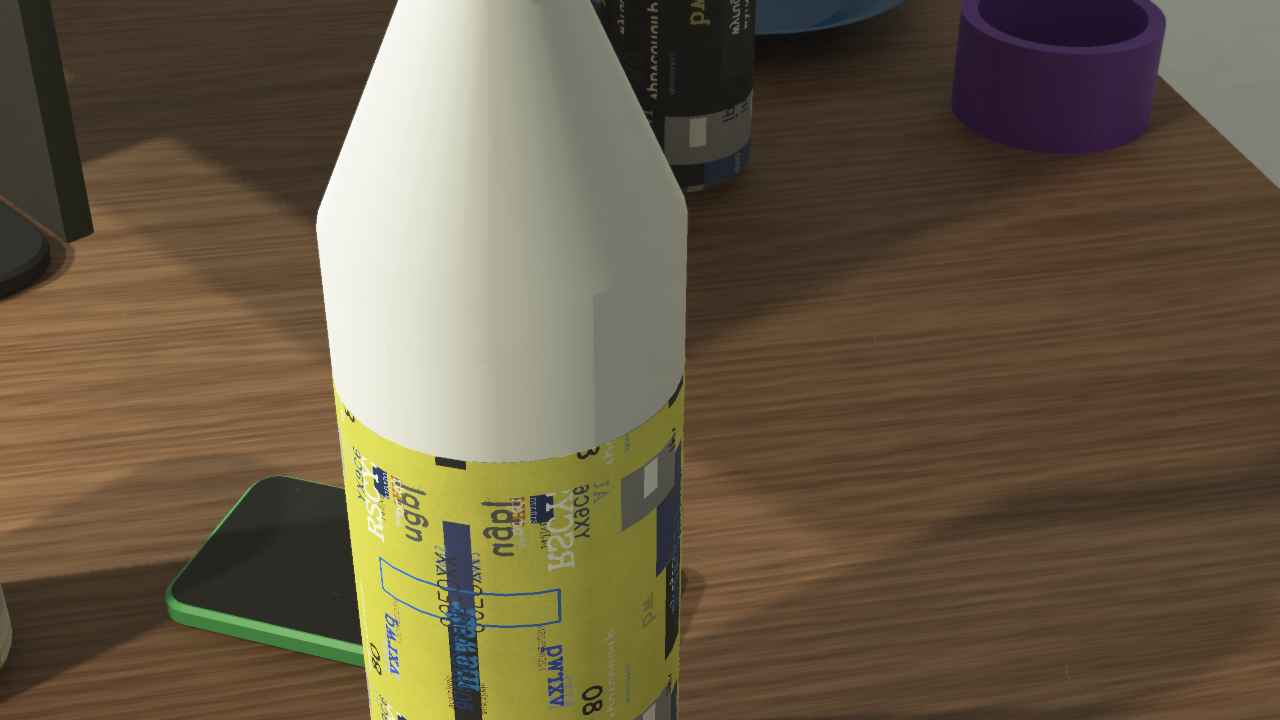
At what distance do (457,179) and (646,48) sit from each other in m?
0.406

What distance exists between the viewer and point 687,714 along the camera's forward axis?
0.507 meters

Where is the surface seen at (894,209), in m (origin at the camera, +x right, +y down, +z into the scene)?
(0.107, -0.063, 0.754)

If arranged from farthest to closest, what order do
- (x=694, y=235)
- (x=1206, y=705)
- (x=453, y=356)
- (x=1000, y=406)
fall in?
(x=694, y=235) > (x=1000, y=406) > (x=1206, y=705) > (x=453, y=356)

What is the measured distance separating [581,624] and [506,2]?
5.35 inches

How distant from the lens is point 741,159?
76.8 cm

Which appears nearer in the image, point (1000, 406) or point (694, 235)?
point (1000, 406)

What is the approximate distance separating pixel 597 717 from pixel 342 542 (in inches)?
7.00

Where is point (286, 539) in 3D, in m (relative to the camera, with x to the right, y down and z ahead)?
(-0.110, 0.056, 0.558)

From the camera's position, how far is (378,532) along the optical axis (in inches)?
15.00

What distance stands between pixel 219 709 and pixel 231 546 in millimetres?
63

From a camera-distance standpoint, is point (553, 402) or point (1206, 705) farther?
point (1206, 705)

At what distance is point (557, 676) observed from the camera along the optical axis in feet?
1.280

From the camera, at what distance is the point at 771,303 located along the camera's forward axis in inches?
27.21

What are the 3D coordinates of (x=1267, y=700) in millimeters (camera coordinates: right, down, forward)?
(180, 98, 512)

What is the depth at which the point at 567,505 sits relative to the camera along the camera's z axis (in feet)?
1.198

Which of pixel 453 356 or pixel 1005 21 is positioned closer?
pixel 453 356

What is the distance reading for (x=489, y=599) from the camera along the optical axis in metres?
0.376

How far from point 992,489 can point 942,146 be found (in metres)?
0.252

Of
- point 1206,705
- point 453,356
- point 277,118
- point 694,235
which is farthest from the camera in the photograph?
point 277,118

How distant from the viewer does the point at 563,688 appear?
39.3 cm

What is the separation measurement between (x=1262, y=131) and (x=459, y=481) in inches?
107.96

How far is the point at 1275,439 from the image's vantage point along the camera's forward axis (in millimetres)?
618
